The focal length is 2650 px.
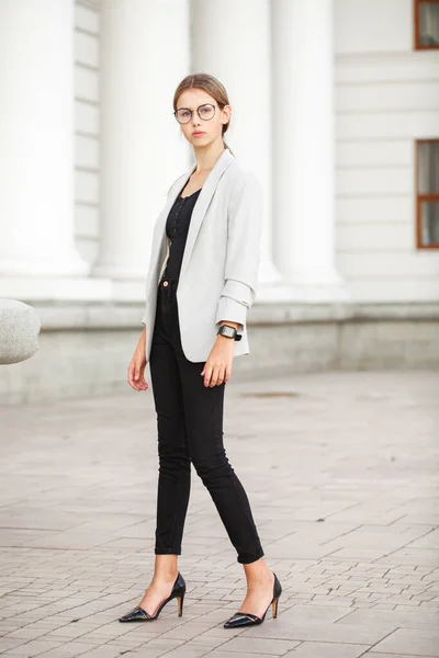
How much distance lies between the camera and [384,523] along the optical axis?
1293 centimetres

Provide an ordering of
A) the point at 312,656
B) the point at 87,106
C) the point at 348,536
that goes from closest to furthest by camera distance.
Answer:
the point at 312,656
the point at 348,536
the point at 87,106

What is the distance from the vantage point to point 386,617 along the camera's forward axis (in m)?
9.17

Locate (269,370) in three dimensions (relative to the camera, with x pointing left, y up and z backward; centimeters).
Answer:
(-69, -57, -3645)

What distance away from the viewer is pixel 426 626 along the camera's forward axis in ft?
29.3

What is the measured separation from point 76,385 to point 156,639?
19.3 metres

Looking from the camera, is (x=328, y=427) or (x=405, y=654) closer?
(x=405, y=654)

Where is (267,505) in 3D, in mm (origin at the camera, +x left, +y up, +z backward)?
(-255, -940, -14119)

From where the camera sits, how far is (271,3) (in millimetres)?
40681

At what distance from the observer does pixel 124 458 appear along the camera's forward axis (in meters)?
18.1

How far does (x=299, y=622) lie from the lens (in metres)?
9.12

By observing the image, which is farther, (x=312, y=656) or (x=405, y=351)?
(x=405, y=351)

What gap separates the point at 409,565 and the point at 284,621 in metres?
1.83

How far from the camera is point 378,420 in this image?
933 inches

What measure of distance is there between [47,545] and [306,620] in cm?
292

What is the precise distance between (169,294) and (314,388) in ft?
75.9

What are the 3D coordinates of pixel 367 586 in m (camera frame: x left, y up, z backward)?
(-0.57, -0.99, -10.18)

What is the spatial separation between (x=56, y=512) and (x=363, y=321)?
2914cm

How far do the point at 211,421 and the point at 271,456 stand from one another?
9.30 metres

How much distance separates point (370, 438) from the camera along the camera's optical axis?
2079 centimetres

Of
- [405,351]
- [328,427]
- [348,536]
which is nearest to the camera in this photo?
[348,536]

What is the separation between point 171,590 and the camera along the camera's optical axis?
9.34 meters

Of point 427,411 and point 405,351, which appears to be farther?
point 405,351
